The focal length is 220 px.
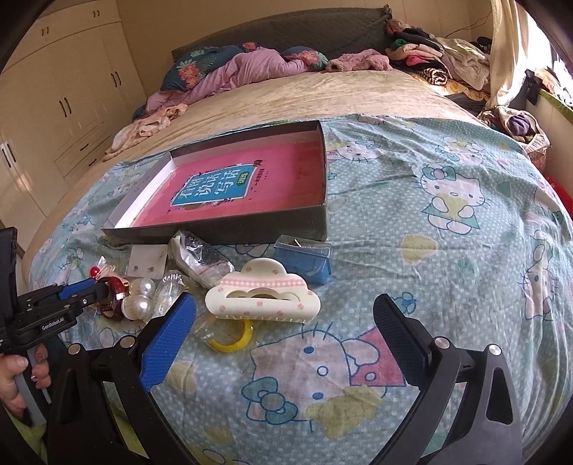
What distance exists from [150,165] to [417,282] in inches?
22.97

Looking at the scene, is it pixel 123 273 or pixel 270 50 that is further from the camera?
pixel 270 50

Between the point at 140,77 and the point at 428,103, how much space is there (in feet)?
10.32

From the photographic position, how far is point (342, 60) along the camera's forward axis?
1030 millimetres

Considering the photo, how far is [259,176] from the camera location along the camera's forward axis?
0.934ft

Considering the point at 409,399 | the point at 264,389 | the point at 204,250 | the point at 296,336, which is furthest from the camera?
the point at 204,250

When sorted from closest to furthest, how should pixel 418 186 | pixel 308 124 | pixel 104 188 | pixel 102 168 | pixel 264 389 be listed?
pixel 264 389 < pixel 418 186 < pixel 308 124 < pixel 104 188 < pixel 102 168

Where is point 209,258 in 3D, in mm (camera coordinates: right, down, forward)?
(-66, 21, 184)

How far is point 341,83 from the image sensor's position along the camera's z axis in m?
0.74

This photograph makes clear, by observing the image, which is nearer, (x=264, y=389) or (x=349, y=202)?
(x=264, y=389)

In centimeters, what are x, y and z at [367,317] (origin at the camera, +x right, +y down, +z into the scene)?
(6.0, 6.0, 14.3)

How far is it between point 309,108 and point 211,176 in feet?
1.18

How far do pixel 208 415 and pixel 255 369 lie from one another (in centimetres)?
5.4

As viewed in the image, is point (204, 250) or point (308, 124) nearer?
point (204, 250)

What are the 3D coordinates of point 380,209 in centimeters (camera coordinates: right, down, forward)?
(9.5, -2.6, 20.5)

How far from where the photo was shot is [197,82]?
1.12 meters

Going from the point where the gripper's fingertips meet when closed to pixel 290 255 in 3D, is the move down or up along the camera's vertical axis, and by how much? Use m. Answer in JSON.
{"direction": "up", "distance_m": 0.021}

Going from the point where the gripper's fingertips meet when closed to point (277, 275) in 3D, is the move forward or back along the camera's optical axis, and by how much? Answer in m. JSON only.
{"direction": "forward", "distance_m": 0.019}

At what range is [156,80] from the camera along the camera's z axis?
73.62 inches

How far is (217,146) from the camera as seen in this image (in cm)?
36.6

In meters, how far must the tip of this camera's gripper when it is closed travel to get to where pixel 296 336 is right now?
0.04

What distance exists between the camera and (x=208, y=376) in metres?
0.13

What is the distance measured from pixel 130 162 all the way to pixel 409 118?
0.76 meters

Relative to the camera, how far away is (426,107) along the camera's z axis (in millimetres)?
437

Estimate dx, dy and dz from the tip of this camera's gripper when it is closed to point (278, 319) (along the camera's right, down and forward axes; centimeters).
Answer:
(-0.5, 2.0, 1.0)

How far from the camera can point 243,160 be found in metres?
0.34
